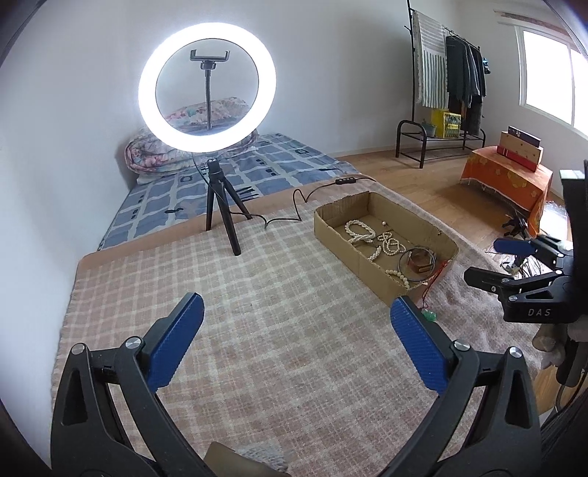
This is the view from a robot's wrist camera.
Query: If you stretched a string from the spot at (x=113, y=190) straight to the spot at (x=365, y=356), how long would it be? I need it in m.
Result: About 1.100 meters.
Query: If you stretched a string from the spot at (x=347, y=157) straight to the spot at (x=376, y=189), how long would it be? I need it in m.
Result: About 1.445 meters.
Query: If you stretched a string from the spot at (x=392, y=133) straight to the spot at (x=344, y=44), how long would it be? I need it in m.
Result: About 1.054 meters.
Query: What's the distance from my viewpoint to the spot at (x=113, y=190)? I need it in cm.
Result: About 76.4 centimeters.
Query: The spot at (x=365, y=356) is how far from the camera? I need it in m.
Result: About 0.263 meters.
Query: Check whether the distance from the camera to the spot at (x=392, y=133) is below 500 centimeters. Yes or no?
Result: Yes.
